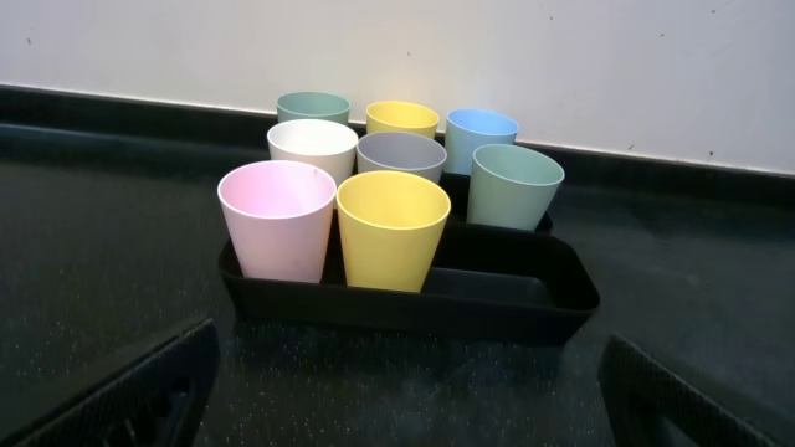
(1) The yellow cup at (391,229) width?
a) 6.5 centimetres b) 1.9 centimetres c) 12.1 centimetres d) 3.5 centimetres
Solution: a
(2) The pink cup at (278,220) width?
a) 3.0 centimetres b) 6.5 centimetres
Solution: b
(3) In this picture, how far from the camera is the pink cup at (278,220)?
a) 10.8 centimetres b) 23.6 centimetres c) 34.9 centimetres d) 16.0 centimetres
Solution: b
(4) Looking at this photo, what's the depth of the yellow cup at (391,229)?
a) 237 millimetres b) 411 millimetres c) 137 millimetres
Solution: a
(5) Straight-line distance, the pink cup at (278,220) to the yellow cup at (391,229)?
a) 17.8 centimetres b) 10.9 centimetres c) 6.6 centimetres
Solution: c
